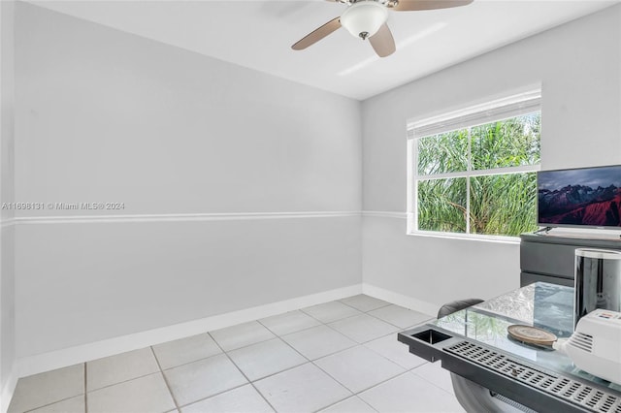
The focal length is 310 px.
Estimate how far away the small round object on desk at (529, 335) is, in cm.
85.5
